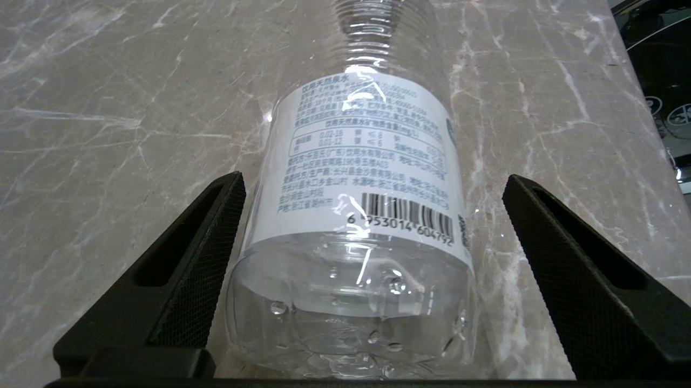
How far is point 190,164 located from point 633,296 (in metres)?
0.17

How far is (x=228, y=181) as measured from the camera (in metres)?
0.11

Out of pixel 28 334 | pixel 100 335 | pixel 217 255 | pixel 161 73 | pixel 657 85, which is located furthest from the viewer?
pixel 657 85

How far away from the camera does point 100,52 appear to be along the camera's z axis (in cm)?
21.3

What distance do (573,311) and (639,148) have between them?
0.485ft

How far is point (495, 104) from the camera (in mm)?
195

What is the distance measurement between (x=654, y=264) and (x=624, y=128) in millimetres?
83

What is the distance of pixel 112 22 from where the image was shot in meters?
0.23

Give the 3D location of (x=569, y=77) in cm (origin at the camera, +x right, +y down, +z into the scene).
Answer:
(13.6, -7.3, 21.1)

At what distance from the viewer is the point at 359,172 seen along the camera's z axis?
0.09 m

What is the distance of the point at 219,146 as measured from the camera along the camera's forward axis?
17.1 centimetres

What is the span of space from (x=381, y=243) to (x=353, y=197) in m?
0.01

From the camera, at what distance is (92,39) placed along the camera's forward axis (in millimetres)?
220

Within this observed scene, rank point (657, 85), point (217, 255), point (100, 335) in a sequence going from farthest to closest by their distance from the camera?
1. point (657, 85)
2. point (217, 255)
3. point (100, 335)

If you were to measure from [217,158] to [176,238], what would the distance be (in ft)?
0.28

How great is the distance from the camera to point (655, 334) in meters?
0.06

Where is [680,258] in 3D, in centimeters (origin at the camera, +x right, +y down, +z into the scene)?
(13.9, 2.5, 14.4)

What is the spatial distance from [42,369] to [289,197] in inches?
4.15

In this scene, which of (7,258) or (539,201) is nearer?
(539,201)

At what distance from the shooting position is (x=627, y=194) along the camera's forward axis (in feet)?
0.53

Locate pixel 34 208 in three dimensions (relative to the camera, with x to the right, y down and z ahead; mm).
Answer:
(-133, 5, 147)

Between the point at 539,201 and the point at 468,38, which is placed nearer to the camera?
the point at 539,201

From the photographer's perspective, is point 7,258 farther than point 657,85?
No
